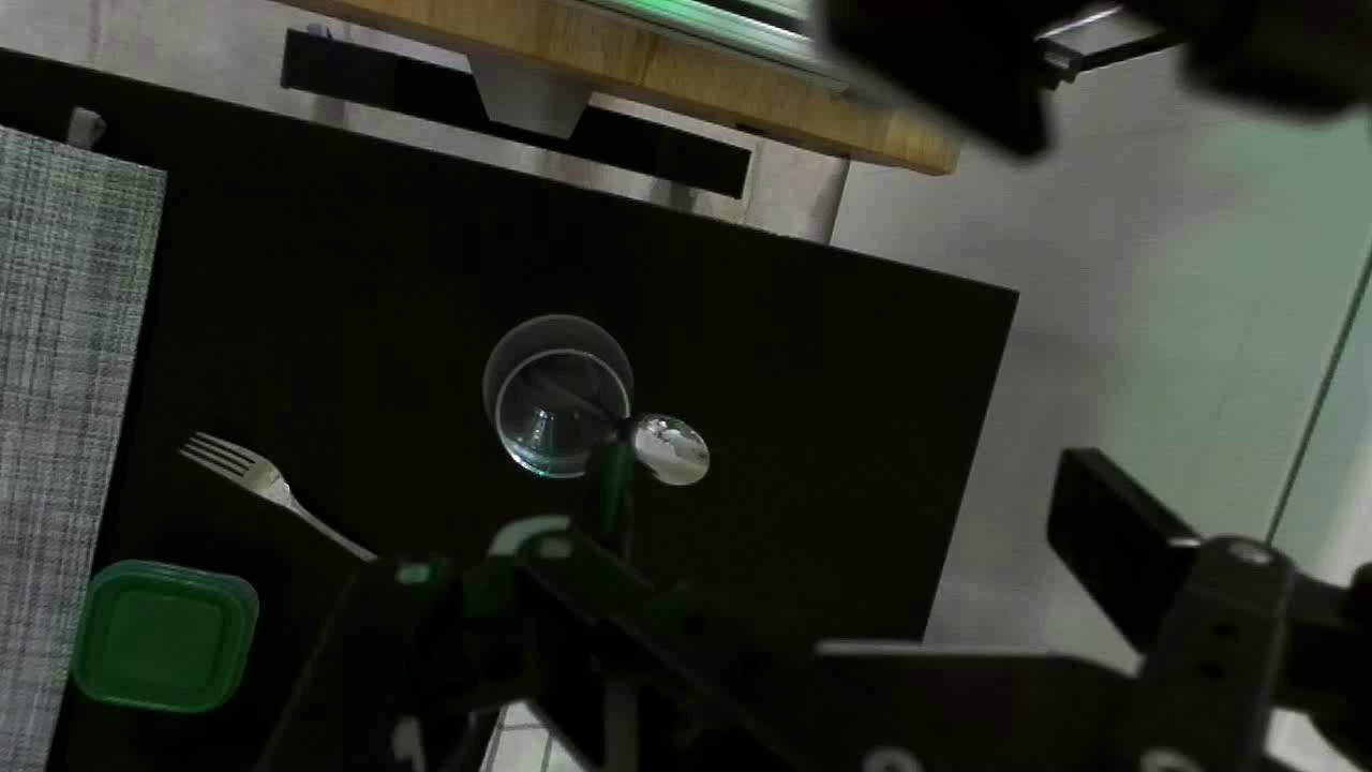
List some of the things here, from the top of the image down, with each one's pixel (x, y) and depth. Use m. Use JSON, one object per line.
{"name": "gray woven placemat", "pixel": [78, 228], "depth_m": 0.433}
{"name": "clear drinking glass", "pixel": [554, 388], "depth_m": 0.467}
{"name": "silver fork", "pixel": [251, 471], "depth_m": 0.490}
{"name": "green plastic container", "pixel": [151, 636], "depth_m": 0.468}

